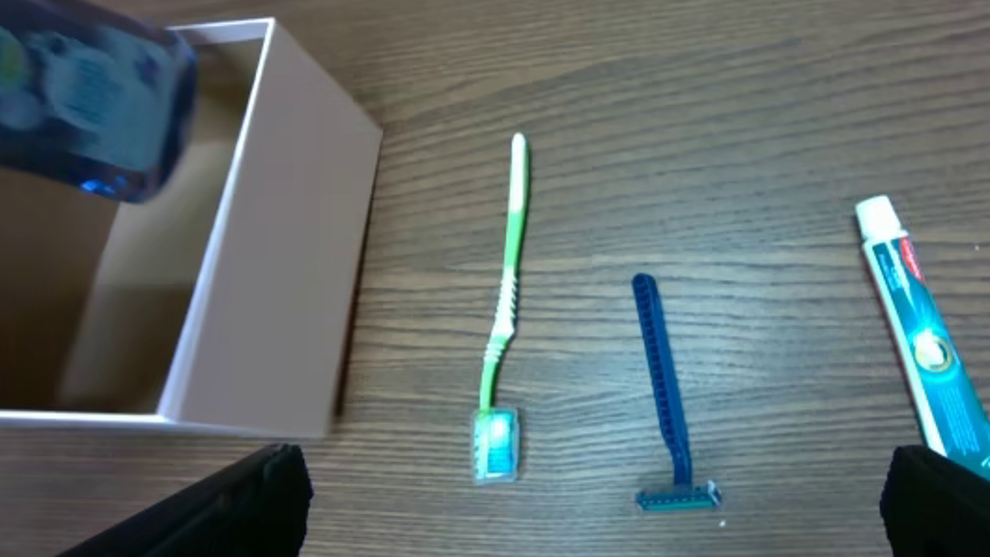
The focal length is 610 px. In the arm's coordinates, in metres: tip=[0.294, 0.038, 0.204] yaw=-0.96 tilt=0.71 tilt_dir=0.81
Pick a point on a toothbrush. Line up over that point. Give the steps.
Toothbrush: pixel (494, 421)
Spot straight below the gripper: (660, 441)
Error right in the image ≈ -0.081 m
Error up in the image ≈ 0.009 m
Image right, in the arm's axes = (cos(yaw), sin(yaw)) = (cos(-0.96), sin(-0.96)) = (0.574, -0.819)
Image up, in the arm's axes = (-sin(yaw), cos(yaw)) = (0.819, 0.574)
Move = error right * image right + error up * image up = -0.081 * (0.574, -0.819) + 0.009 * (0.819, 0.574) = (-0.039, 0.072) m
New position = tip + move = (0.294, 0.038) + (-0.039, 0.072) = (0.255, 0.110) m
Distance to move = sqrt((-0.039)^2 + 0.072^2) = 0.082 m
Lined up to begin with (within 0.02 m)? 0.082 >= 0.02, so no
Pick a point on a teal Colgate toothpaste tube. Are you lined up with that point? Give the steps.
Teal Colgate toothpaste tube: pixel (955, 423)
Spot straight below the gripper: (660, 441)
Error right in the image ≈ 0.130 m
Error up in the image ≈ 0.009 m
Image right, in the arm's axes = (cos(yaw), sin(yaw)) = (cos(-0.96), sin(-0.96)) = (0.574, -0.819)
Image up, in the arm's axes = (-sin(yaw), cos(yaw)) = (0.819, 0.574)
Move = error right * image right + error up * image up = 0.130 * (0.574, -0.819) + 0.009 * (0.819, 0.574) = (0.082, -0.101) m
New position = tip + move = (0.294, 0.038) + (0.082, -0.101) = (0.376, -0.063) m
Distance to move = sqrt(0.082^2 + (-0.101)^2) = 0.130 m
Lined up (within 0.02 m)? 0.130 >= 0.02, so no
